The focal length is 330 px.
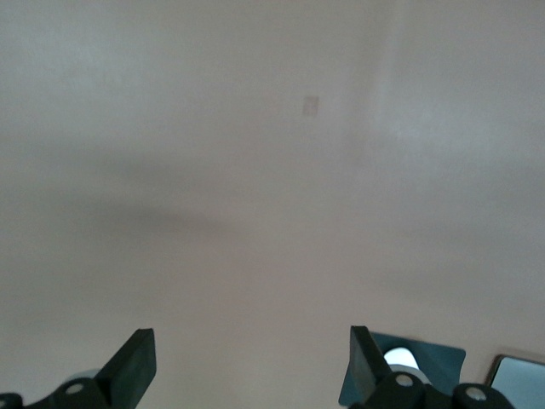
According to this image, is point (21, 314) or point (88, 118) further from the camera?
point (21, 314)

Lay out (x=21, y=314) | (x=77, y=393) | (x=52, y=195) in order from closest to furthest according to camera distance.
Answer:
(x=77, y=393) → (x=52, y=195) → (x=21, y=314)

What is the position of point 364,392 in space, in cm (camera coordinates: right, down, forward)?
(3.4, 6.9, 12.3)

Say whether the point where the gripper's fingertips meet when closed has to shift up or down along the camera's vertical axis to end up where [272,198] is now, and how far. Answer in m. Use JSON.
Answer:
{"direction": "up", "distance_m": 0.079}

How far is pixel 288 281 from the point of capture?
1.872ft

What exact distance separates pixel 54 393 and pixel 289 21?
0.509 m

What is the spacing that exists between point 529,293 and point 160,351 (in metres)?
0.665

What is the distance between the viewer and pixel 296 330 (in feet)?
1.939

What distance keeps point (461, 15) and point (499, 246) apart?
37.0 centimetres

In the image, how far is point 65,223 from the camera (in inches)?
21.62

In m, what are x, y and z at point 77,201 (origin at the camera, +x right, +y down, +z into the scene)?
(-0.327, -0.011, 0.541)

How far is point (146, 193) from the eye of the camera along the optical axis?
537 millimetres

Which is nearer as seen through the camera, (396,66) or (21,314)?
(396,66)

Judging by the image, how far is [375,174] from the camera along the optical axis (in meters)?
0.528

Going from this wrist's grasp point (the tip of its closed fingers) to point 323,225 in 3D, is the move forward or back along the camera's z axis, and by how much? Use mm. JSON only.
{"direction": "forward", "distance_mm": 383}

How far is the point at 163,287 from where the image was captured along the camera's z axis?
57.4 cm

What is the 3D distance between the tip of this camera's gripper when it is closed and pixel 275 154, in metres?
0.388

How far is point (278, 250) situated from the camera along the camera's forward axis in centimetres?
55.8

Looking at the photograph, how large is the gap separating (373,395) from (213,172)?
0.464 meters

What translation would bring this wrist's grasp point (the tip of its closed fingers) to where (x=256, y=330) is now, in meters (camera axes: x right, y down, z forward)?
(-0.023, 0.157, 0.427)

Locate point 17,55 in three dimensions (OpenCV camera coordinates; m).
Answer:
(-0.387, -0.229, 0.492)

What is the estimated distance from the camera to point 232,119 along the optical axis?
51.2cm

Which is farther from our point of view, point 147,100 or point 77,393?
point 147,100

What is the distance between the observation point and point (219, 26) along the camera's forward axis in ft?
1.578

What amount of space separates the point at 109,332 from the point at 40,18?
51.8 cm

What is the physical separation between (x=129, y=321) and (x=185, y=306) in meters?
0.107

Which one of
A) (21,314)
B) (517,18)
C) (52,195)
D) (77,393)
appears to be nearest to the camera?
(77,393)
